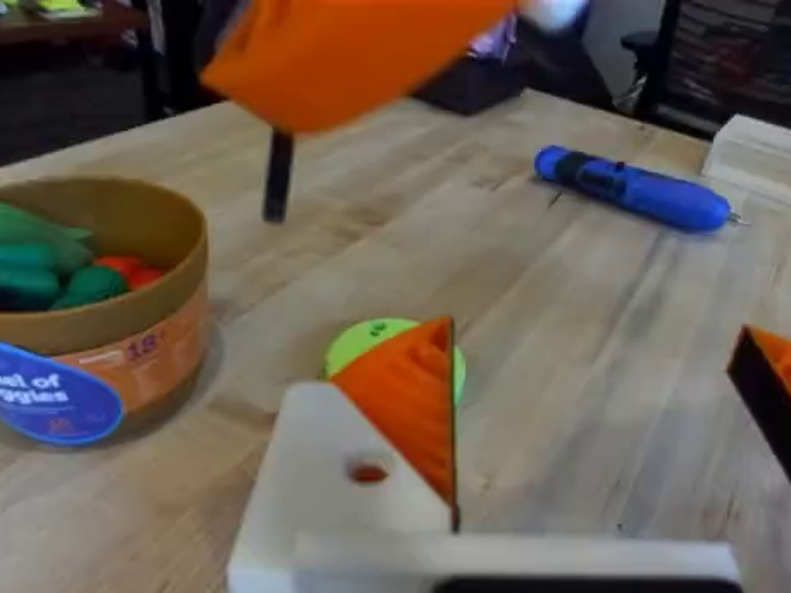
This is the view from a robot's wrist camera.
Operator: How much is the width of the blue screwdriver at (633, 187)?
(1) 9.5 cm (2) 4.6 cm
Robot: (2) 4.6 cm
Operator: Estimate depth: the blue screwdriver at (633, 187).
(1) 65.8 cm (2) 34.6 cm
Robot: (1) 65.8 cm
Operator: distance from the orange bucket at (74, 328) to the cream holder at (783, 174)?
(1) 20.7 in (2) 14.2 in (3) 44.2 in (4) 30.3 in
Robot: (4) 30.3 in
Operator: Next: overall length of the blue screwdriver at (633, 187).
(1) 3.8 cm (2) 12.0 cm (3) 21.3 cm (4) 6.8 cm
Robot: (3) 21.3 cm
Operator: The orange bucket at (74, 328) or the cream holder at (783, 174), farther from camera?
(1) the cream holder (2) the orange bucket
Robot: (1) the cream holder
